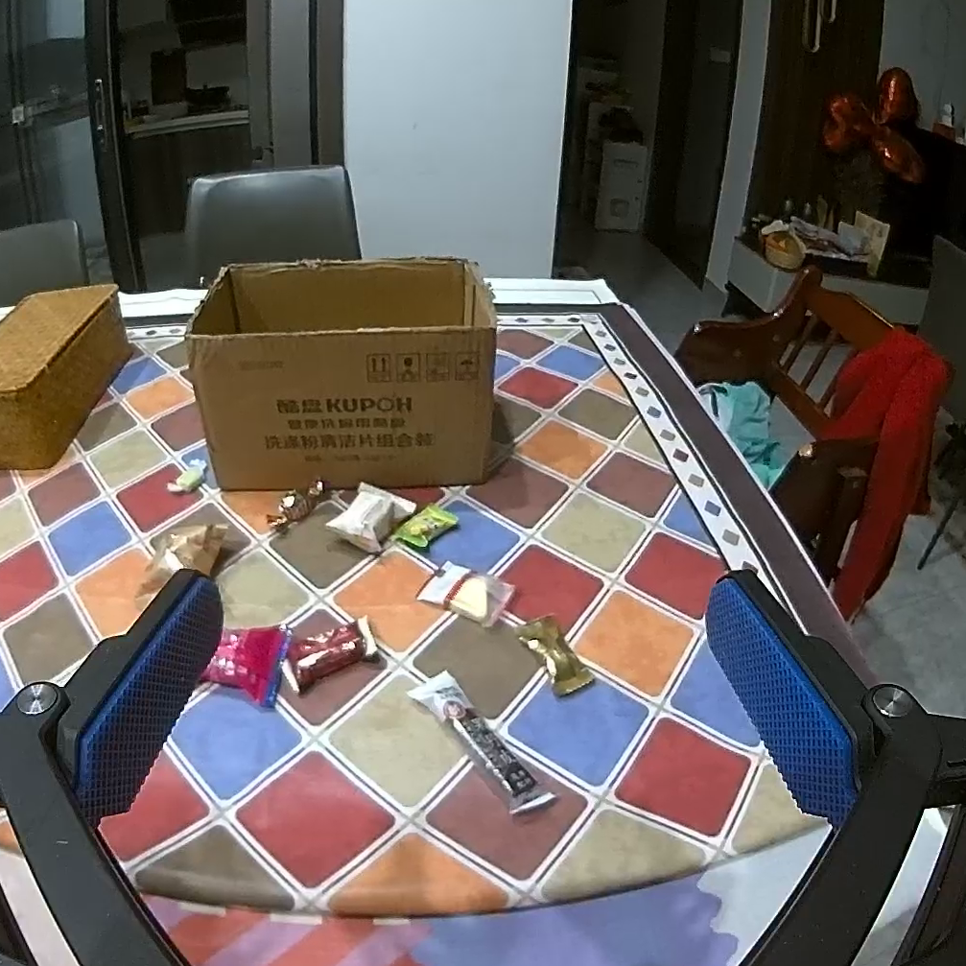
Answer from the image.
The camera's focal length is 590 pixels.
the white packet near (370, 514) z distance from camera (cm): 43.1
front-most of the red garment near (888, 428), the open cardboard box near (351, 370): open cardboard box
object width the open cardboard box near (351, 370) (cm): 22.8
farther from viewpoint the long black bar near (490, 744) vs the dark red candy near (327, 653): dark red candy
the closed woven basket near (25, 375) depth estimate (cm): 45.6
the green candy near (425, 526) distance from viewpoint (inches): 17.3
